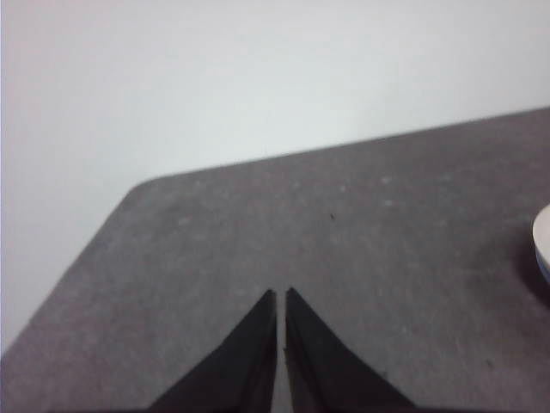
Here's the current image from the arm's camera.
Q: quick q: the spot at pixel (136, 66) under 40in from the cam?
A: Yes.
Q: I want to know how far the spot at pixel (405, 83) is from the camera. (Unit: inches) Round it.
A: I'd say 27in.
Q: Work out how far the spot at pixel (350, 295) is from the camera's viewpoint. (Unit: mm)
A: It's about 365mm away.
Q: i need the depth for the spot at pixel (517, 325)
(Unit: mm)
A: It's roughly 302mm from the lens.
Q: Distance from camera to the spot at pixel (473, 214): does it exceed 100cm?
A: No.
